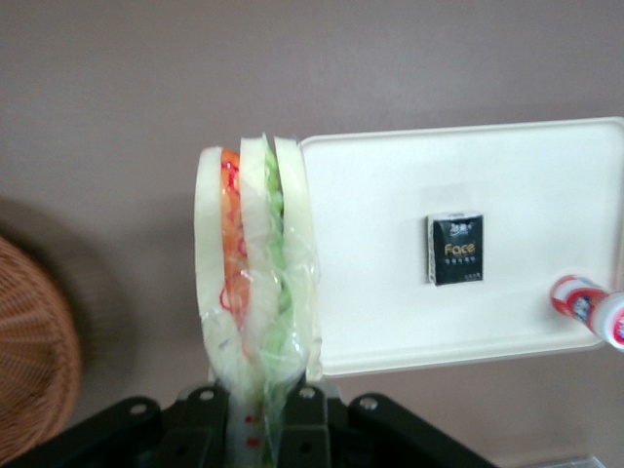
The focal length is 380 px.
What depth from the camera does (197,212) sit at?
0.148 meters

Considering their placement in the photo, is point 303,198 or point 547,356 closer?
point 303,198

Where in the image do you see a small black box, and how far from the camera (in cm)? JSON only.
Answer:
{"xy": [456, 251], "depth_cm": 39.0}

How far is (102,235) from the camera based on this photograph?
0.388 meters

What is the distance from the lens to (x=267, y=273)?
137mm

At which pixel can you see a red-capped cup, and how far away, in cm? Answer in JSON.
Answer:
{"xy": [585, 304], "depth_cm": 40.4}

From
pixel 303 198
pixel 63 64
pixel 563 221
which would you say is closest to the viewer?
pixel 303 198

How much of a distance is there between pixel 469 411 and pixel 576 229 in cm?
25.4

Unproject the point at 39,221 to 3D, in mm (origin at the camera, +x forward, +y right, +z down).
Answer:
(380, -278, -18)

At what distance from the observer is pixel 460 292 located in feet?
1.420

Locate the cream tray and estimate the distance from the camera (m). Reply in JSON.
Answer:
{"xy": [391, 312], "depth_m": 0.431}

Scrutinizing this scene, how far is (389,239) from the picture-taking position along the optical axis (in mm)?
412

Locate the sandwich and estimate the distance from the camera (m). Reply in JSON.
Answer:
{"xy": [256, 282], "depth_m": 0.135}

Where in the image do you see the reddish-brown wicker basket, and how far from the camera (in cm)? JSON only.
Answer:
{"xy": [34, 356], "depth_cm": 39.8}

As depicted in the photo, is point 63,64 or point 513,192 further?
point 513,192

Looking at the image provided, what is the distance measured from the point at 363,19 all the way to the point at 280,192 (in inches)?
11.29

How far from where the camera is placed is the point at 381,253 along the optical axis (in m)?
0.414

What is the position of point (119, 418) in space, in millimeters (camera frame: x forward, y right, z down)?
(101, -53, 48)

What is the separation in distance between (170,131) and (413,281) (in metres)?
0.302

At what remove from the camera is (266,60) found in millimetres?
364

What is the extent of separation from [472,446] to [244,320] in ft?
1.580

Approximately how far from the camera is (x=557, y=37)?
0.380m
